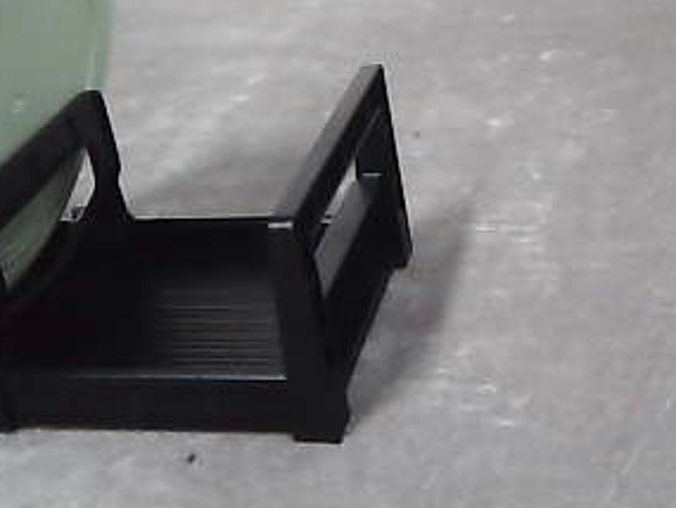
how far the spot at (667, 210) from the spot at (625, 490)
[m] Answer in a sentence. Answer: It's about 0.160 metres.
how far the plate rack @ (319, 297) from the spot at (98, 58)
[m] Answer in a sentence. Answer: It's about 0.159 metres.
how far the spot at (598, 65) from the spot at (72, 231)
[m] Answer in a sentence. Answer: It's about 0.285 metres.
how far the spot at (496, 257) from the spot at (53, 305)
[m] Answer in a sentence. Answer: It's about 0.165 metres.
Compare the depth of the spot at (598, 65) and the plate rack @ (319, 297). Which is farther? Answer in a sentence. Answer: The more distant is the spot at (598, 65).
How far does the spot at (53, 305) lie from the point of view of this shot in m? Answer in a sentence. Answer: I'd say 0.398 metres.
